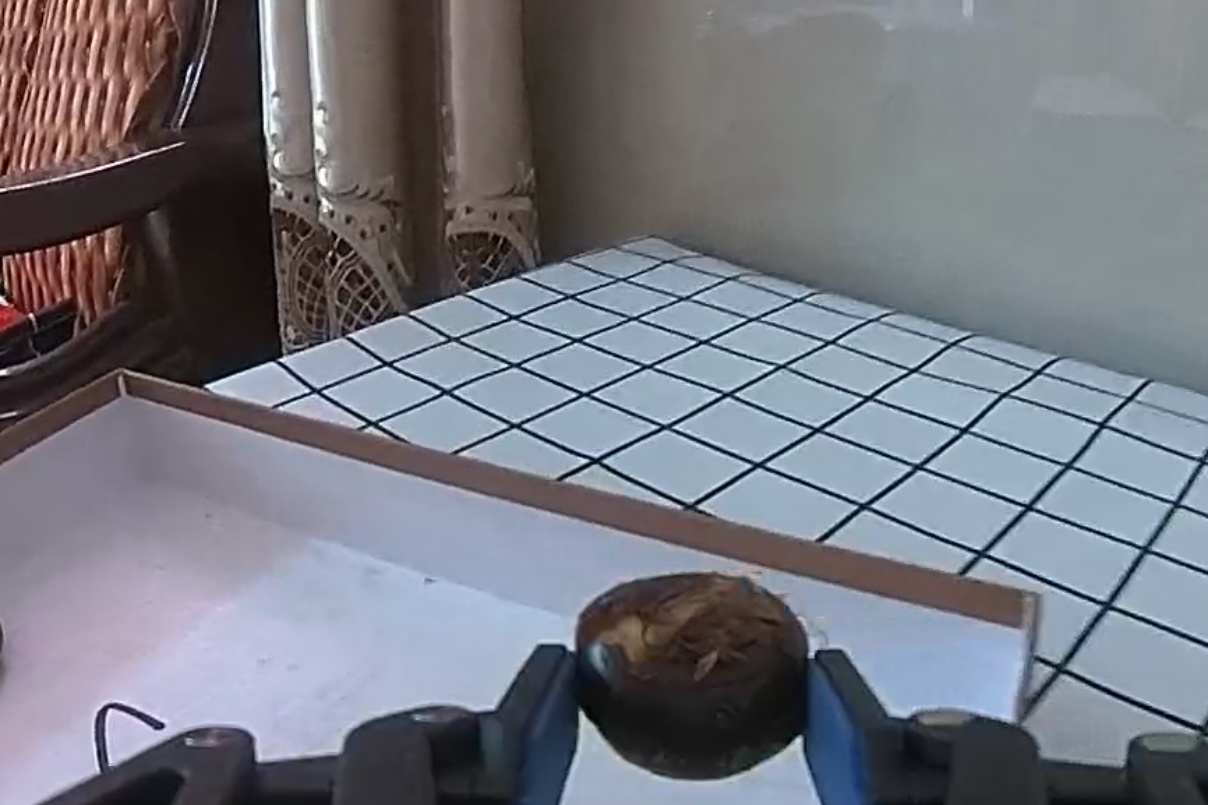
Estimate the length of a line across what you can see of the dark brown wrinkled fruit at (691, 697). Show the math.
Actual size ≈ 2.8 cm
Opposite edges: (691, 574), (691, 779)
Apparent size = 779 − 574 = 205 px
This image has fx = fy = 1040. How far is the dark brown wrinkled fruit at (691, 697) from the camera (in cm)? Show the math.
Depth = focal length × actual size / apparent size = 1040 × 2.8 / 205 = 14.2 cm
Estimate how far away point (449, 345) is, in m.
0.501
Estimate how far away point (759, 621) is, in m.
0.138
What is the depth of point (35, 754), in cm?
23.5
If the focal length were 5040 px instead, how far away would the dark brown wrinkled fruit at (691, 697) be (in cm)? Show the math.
Depth = focal length × actual size / apparent size = 5040 × 2.8 / 205 = 68.8 cm
